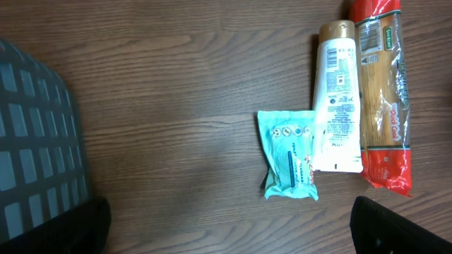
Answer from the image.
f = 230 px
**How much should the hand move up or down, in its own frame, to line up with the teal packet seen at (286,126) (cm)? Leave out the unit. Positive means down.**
6.9

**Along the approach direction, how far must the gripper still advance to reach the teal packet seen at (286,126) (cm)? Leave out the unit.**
22.1

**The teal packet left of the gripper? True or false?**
False

